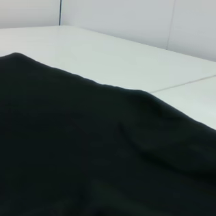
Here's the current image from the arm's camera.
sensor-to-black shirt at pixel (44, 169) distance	17 inches
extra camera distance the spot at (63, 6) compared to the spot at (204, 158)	32 inches
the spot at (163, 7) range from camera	44 inches
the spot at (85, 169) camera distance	17 inches
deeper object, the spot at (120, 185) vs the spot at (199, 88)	The spot at (199, 88)
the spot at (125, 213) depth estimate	15 inches
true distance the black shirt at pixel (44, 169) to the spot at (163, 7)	31 inches
